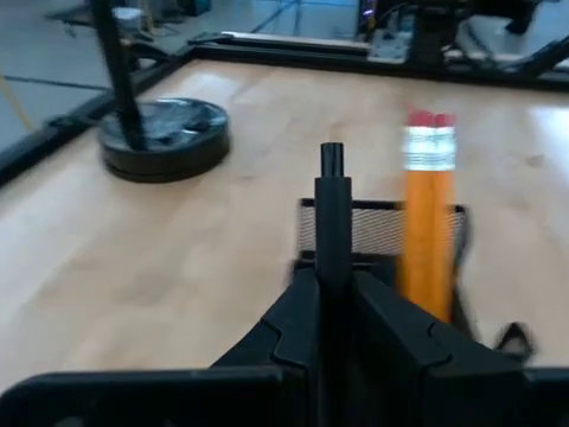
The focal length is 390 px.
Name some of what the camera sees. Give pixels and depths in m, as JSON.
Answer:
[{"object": "pencil", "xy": [427, 214], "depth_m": 0.111}]

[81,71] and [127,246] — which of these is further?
[81,71]

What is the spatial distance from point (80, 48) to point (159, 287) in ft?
12.872

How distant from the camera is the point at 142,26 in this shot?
371.2cm

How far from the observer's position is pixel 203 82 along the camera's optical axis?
533mm

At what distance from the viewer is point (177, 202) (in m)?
0.319

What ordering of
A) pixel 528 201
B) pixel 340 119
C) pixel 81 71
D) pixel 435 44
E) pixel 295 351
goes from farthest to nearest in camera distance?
pixel 81 71
pixel 435 44
pixel 340 119
pixel 528 201
pixel 295 351

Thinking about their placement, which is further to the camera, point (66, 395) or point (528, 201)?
point (528, 201)

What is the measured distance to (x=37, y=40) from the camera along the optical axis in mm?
3591

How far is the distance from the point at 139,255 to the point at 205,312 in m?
0.073

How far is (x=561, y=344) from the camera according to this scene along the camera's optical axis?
0.692ft

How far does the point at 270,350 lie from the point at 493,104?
1.714ft

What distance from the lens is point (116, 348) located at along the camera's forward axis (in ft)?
0.703

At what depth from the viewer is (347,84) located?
52.9cm

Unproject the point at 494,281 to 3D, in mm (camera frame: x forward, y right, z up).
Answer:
(249, 140, -45)

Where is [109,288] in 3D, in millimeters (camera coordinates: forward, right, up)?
(248, -112, -48)

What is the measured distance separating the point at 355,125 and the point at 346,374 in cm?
37.2

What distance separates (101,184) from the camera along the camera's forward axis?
33.9 cm
